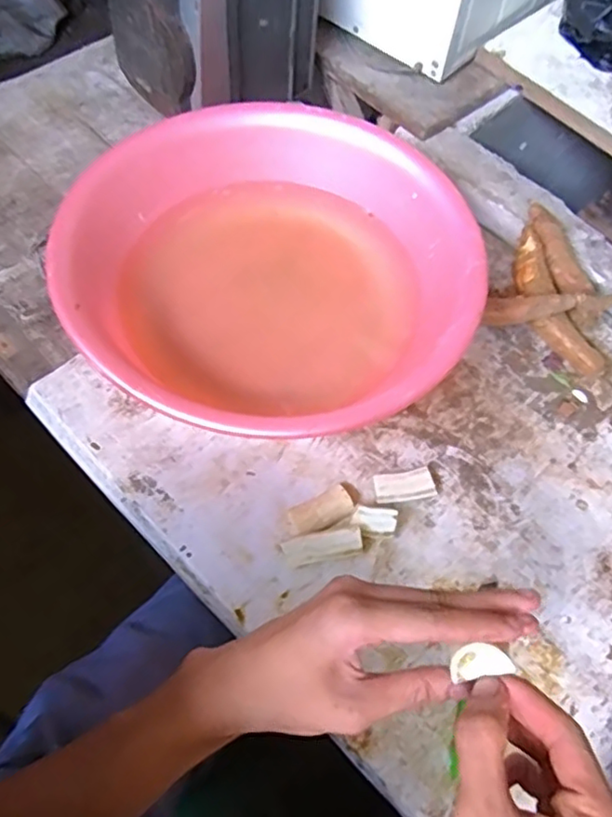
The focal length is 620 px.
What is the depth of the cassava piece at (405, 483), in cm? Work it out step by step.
Opposite edges: (373, 491), (434, 481)
Physical span ≈ 6.0 cm
Span in the image = √((434 − 373)² + (491 − 481)²) = 62 px
Depth = focal length × physical span / span in the image = 620 × 6.0 / 62 = 60.0 cm
